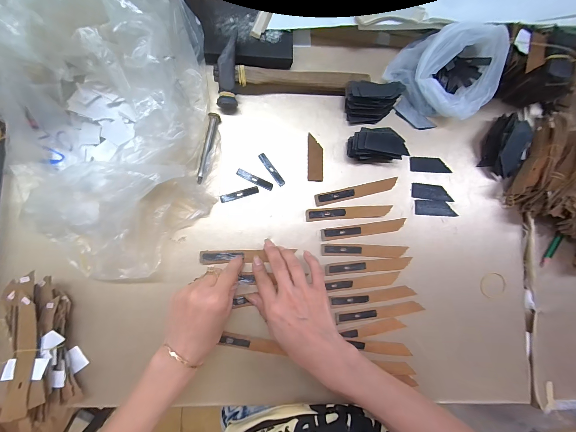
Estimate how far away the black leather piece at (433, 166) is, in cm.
38.5
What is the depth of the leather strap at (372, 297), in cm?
35.8
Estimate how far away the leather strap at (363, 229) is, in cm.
36.5
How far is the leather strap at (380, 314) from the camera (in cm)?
36.0
